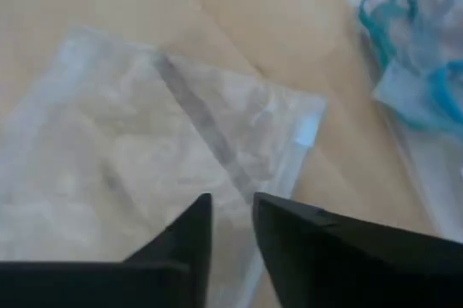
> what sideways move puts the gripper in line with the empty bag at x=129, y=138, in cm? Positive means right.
-5.3
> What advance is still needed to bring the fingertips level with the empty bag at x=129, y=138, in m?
0.048
